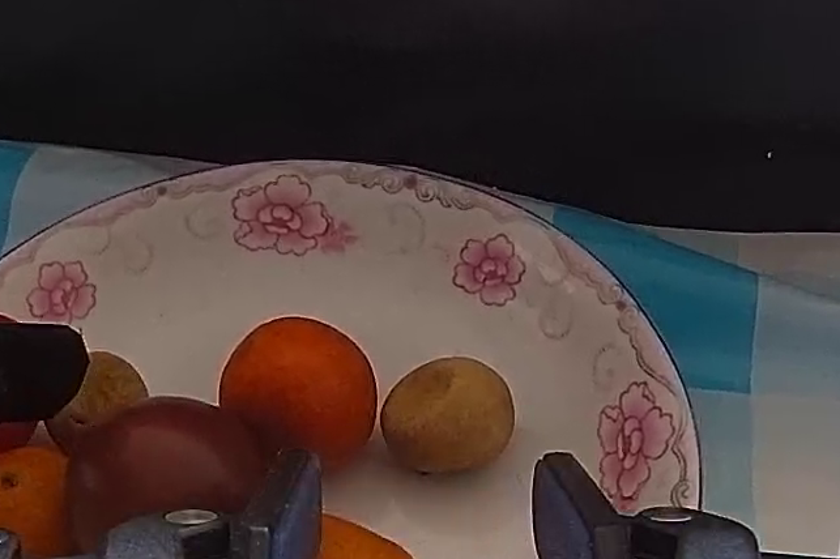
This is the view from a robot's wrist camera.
| sensor-to-brown fruit at (447, 417) distance | 19.3cm. |
| width across the brown fruit at (447, 417) | 2.8cm. |
| range to the plate | 24.0cm. |
